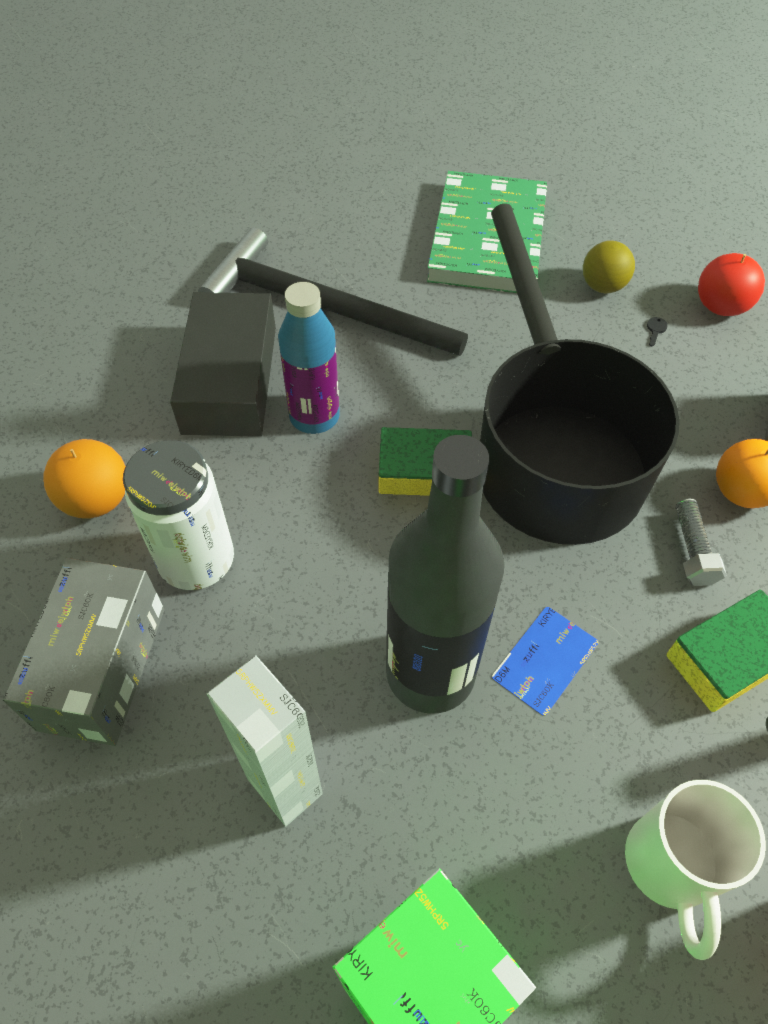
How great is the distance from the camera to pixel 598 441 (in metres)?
0.83

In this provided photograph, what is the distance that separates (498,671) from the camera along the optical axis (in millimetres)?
702

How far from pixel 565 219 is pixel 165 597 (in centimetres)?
66.4

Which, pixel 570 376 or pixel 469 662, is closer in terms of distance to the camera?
pixel 469 662

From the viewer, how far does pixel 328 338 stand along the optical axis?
2.453 ft

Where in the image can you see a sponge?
(725, 652)

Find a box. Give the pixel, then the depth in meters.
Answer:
(224, 365), 0.819 meters

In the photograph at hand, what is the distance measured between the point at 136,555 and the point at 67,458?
10.5cm

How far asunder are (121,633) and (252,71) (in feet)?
2.98

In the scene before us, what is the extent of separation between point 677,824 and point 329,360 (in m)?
0.48

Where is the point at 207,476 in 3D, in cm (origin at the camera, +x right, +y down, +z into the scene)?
(-13.8, -2.8, 65.2)

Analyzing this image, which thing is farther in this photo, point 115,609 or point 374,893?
point 115,609

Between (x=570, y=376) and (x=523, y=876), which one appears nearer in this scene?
(x=523, y=876)

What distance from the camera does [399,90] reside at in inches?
46.03

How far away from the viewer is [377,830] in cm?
63.3

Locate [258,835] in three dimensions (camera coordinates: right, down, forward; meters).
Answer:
(-0.095, 0.244, 0.631)

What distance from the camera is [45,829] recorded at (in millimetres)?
632

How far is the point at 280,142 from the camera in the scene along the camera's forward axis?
1102 millimetres

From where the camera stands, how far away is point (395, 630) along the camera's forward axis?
23.24 inches
